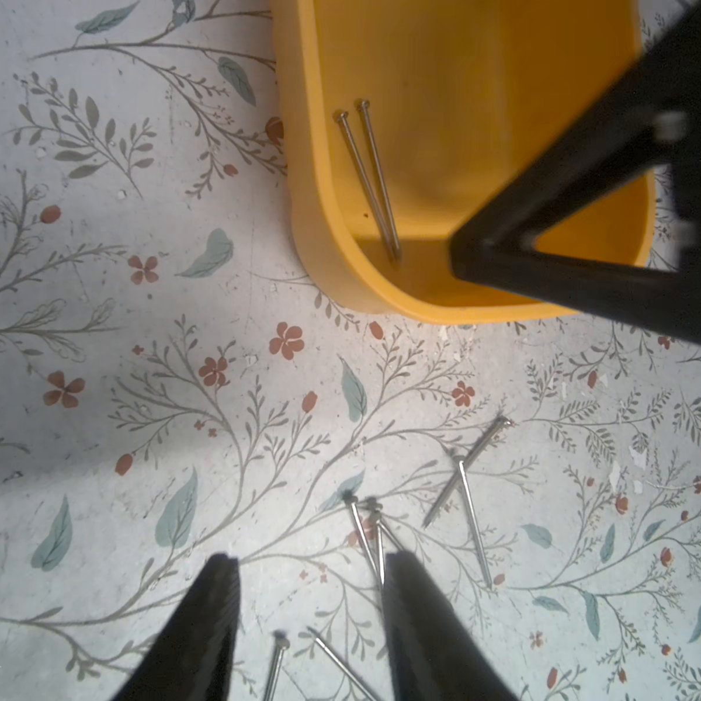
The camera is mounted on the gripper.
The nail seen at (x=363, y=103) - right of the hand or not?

Yes.

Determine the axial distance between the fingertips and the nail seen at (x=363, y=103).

166 mm.

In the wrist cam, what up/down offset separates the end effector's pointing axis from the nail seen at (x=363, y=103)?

Up 102 mm.

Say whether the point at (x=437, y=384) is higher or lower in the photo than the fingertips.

Higher.

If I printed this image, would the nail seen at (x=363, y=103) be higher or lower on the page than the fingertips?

Higher.

